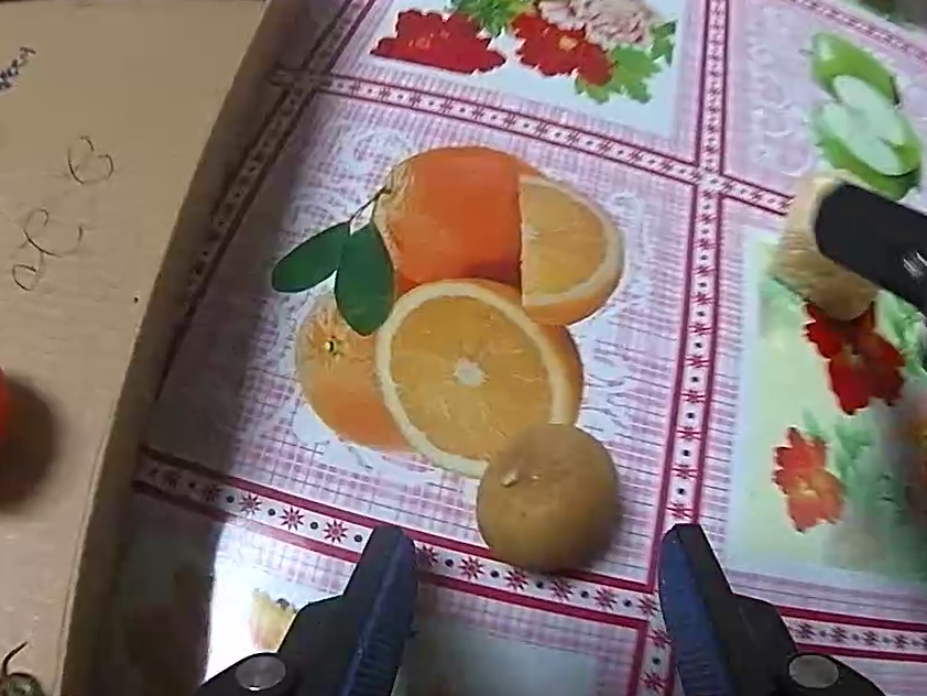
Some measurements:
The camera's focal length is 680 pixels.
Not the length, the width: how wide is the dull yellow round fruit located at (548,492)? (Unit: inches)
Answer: My estimate is 1.1 in.
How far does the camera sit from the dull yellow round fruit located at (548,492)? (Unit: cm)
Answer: It's 12.0 cm away.
